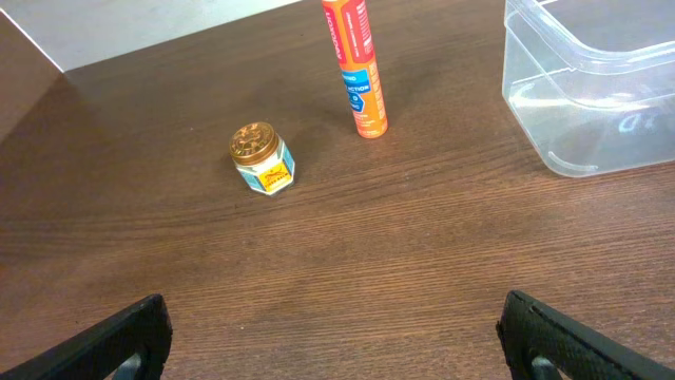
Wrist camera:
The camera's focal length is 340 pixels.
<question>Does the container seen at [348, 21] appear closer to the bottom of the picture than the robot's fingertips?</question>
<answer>No.</answer>
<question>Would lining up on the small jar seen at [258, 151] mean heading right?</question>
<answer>No</answer>
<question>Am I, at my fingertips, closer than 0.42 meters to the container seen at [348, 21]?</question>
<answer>Yes</answer>
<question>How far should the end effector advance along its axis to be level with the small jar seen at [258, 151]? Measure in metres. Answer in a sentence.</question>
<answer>The remaining forward travel before the fingers are even with the small jar seen at [258, 151] is 0.176 meters.</answer>
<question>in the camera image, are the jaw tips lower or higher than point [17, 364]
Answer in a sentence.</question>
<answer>The jaw tips are higher in the camera image.</answer>
